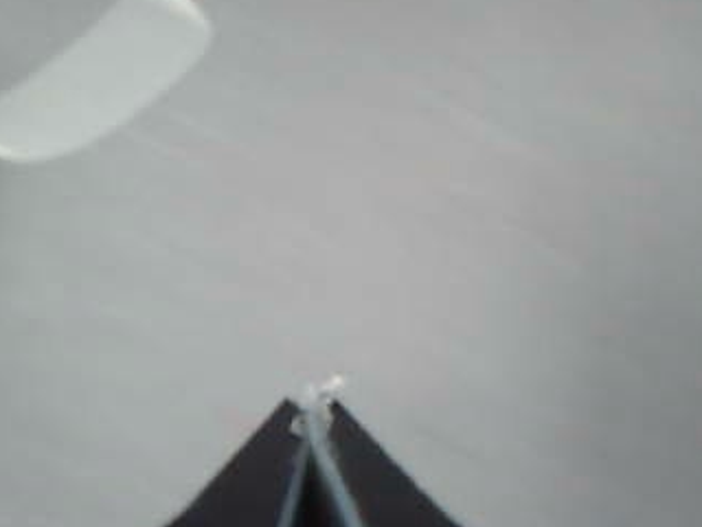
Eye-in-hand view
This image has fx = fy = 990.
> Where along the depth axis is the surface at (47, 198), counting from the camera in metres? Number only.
0.519
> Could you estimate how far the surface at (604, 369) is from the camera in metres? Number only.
0.489
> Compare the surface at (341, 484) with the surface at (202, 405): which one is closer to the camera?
surface at (341, 484)
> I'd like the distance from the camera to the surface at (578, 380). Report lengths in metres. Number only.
0.485
